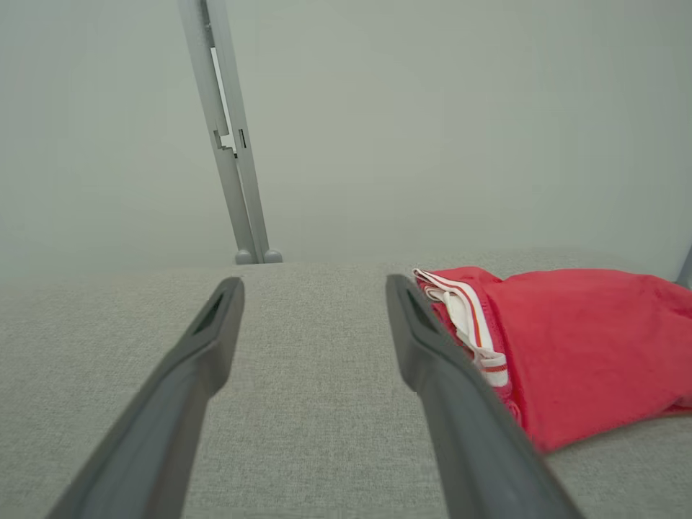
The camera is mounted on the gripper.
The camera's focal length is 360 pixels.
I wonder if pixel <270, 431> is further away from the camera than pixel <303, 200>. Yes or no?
no
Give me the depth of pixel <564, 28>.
The depth is 606 mm.
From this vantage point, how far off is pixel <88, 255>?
Its depth is about 791 mm.
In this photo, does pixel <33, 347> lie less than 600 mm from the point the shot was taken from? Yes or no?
yes
